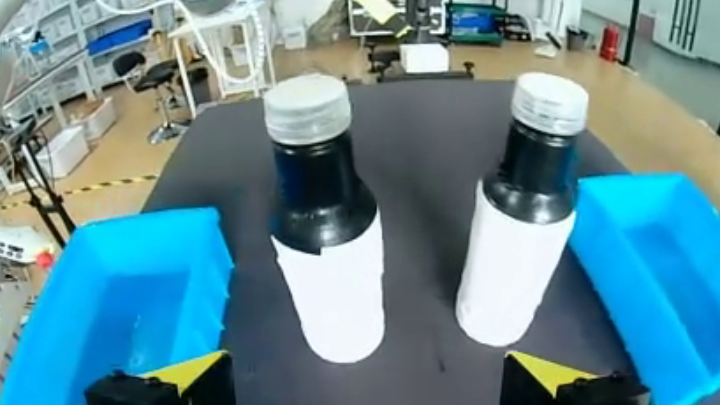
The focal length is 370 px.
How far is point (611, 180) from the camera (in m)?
0.315
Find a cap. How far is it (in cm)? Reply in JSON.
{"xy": [308, 106], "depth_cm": 14.7}
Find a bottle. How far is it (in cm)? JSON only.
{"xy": [523, 217], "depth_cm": 19.5}
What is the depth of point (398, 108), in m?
0.589
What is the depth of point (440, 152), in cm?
48.7
